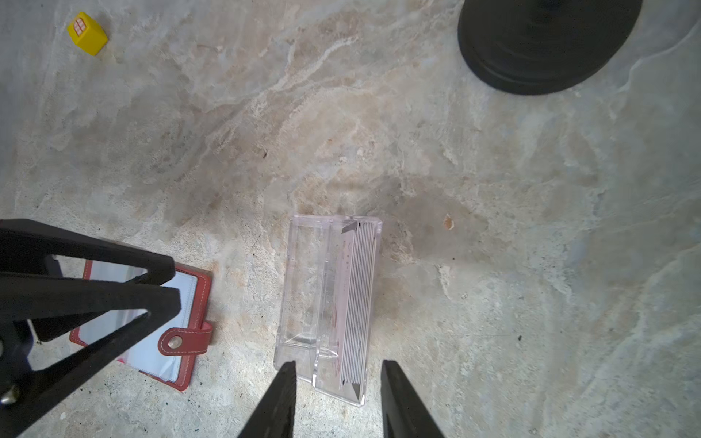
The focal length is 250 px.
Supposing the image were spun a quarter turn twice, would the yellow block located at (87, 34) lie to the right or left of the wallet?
right
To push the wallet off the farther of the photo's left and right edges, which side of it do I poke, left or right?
left
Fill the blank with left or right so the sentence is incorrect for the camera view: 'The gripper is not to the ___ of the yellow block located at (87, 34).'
right
